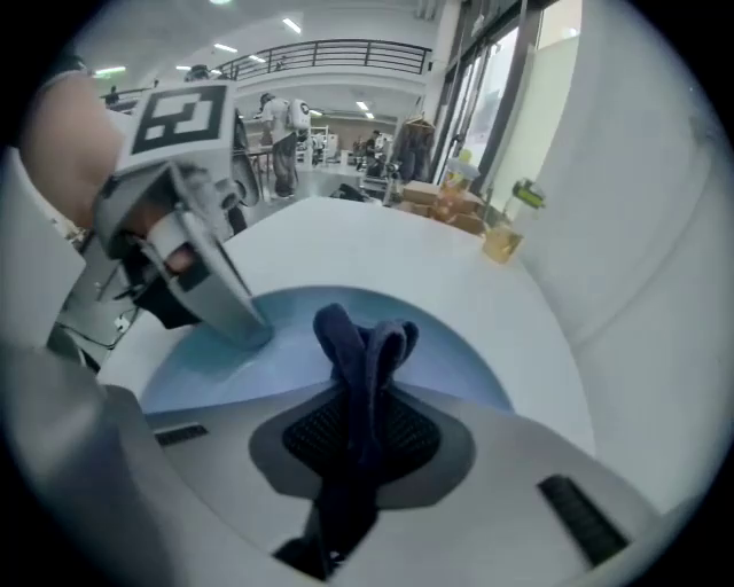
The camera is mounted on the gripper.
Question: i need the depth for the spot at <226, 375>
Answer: The spot at <226, 375> appears at a camera distance of 4.3 in.

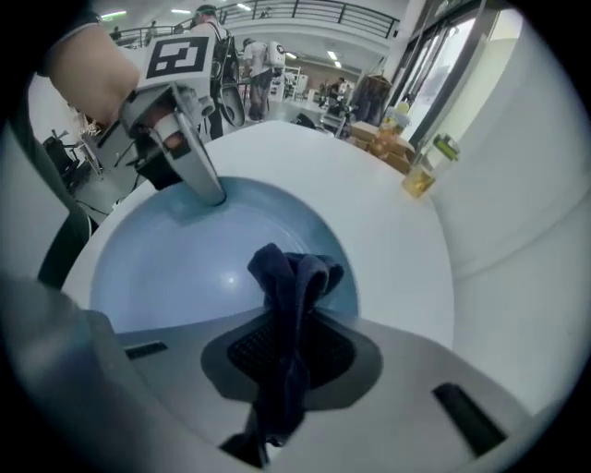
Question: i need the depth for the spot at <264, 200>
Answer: The spot at <264, 200> appears at a camera distance of 6.5 in.

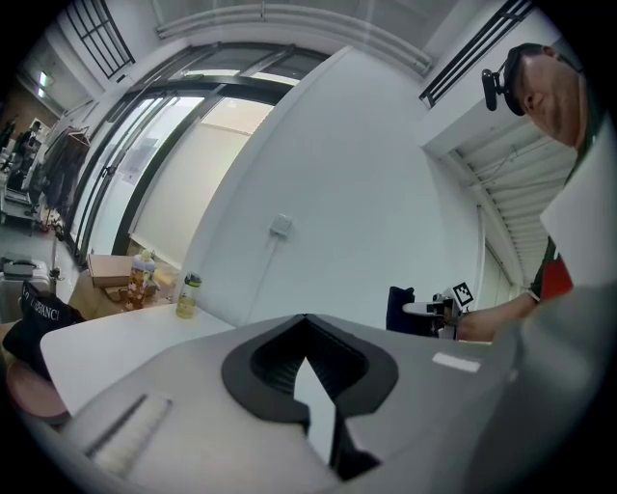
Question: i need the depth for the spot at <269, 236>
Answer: The spot at <269, 236> appears at a camera distance of 26.4 in.

